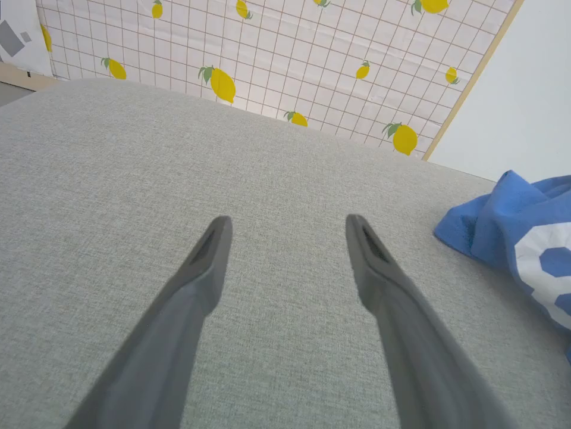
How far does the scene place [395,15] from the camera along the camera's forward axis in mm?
690

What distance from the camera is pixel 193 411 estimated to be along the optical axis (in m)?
0.133

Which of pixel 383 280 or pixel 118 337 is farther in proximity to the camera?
pixel 118 337

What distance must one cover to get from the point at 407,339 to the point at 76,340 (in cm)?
15.6

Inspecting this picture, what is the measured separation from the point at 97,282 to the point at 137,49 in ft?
2.901

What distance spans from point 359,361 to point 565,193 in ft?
0.661

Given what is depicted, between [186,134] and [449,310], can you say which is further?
[186,134]

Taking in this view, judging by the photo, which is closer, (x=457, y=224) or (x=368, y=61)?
(x=457, y=224)

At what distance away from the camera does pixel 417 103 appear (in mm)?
816

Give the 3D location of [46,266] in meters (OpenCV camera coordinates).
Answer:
(-0.139, 0.030, 0.162)

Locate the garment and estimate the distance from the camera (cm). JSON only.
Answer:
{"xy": [570, 263], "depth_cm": 19.3}

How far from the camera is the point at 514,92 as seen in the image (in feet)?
3.046

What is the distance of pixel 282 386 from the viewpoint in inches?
5.89

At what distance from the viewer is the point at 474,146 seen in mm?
1062

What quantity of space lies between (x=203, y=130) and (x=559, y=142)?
1.297 meters

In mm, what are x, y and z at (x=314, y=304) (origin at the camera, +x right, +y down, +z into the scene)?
(18, 56, 185)

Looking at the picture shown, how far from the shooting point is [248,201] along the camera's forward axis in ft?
0.784

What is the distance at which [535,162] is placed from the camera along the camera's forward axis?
1.077m
